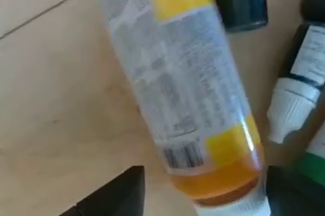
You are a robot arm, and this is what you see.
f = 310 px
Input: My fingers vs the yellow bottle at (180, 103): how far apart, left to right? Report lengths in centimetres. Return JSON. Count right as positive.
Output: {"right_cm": -1.2}
